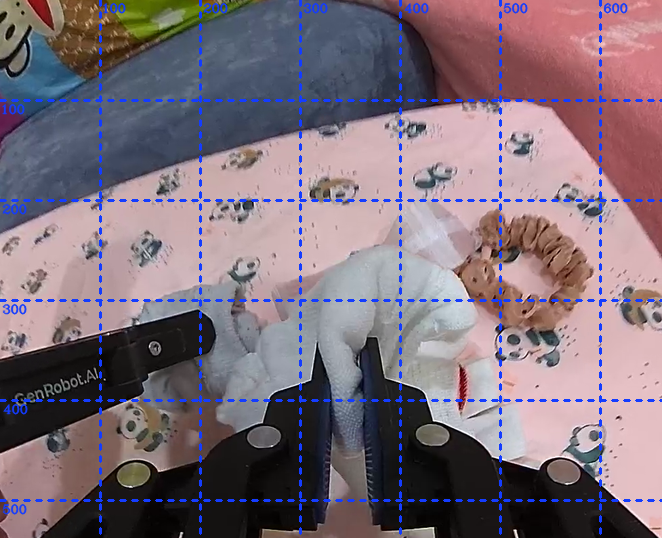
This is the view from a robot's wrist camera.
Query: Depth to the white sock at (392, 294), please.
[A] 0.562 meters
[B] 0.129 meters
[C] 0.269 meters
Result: B
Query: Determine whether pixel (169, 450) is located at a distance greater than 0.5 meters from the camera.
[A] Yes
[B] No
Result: B
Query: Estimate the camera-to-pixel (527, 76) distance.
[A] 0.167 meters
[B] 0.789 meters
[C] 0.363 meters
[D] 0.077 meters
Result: C
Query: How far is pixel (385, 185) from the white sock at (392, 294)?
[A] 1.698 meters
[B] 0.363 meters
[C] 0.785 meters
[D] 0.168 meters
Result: D
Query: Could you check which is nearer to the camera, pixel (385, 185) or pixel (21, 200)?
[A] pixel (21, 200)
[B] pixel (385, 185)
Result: B
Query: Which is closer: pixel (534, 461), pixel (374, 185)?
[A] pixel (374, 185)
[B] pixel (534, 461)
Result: B
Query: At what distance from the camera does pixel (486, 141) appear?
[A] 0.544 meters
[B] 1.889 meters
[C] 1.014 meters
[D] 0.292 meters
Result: D
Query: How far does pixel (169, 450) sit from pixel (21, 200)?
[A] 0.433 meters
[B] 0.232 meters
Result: A
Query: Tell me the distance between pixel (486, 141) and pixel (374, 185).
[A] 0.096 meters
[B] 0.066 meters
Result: A
